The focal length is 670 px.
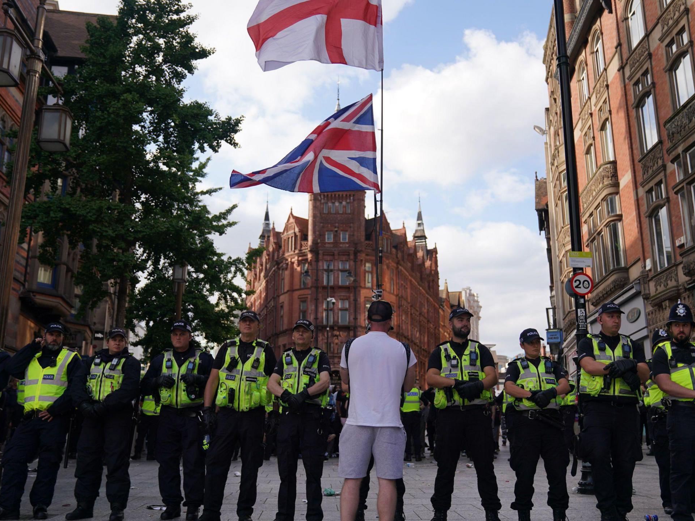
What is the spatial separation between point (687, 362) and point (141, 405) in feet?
20.5

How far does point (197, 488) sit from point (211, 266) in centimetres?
1689

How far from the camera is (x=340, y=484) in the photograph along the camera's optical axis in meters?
11.6

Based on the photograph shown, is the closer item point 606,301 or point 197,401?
point 197,401

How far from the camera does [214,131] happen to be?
74.0ft

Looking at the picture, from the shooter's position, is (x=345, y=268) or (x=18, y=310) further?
(x=345, y=268)

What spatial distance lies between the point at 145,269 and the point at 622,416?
17.2m

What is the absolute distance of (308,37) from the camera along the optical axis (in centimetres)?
1188

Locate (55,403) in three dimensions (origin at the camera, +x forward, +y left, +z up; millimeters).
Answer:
(7542, 3236, -1590)

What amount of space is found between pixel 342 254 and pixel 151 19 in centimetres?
5233

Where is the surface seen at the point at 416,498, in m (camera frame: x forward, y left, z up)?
(9.25, -0.97, -3.31)

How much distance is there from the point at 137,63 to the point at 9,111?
197 inches

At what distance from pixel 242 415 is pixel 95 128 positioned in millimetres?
16578

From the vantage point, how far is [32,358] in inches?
313

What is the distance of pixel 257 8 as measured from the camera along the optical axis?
11805 mm

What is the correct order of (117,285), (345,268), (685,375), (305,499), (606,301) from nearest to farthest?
(685,375)
(305,499)
(117,285)
(606,301)
(345,268)

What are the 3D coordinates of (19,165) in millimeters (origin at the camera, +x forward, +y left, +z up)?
(10623, 5124, 1482)

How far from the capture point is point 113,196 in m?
29.6

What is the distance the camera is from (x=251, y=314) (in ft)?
24.7

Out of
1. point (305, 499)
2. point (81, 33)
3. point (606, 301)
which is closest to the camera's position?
point (305, 499)

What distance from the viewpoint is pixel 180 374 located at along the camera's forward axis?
768 centimetres

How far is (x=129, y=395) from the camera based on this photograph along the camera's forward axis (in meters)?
7.56

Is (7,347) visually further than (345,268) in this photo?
No
